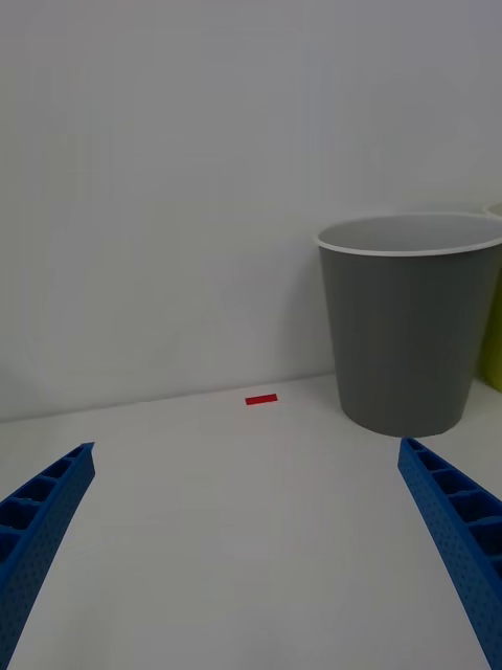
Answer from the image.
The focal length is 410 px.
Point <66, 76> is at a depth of 0.45 m.
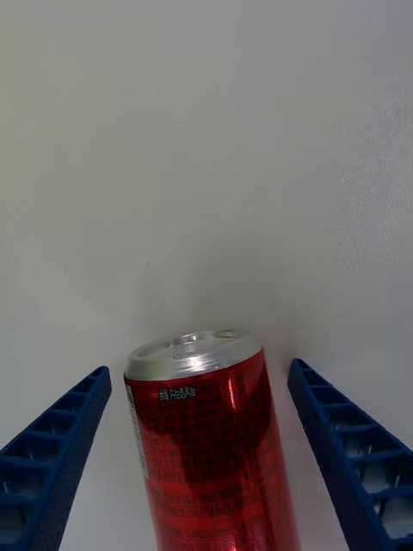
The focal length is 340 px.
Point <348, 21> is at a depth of 0.12 m.
